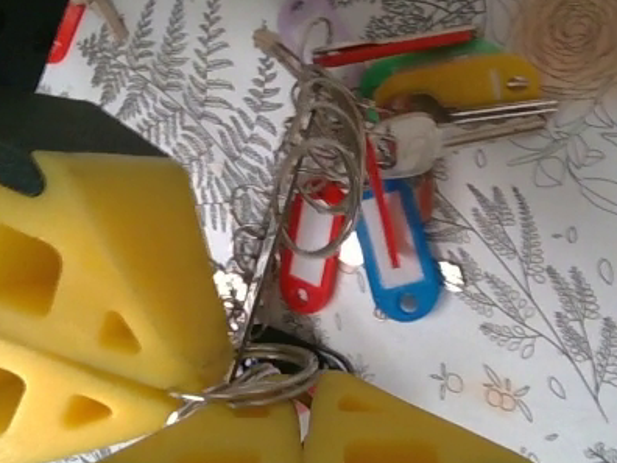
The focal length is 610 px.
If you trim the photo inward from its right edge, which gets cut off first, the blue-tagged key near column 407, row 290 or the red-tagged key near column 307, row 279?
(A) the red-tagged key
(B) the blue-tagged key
B
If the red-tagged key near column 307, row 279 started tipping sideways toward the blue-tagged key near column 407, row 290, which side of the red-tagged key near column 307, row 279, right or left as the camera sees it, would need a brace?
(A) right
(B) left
A
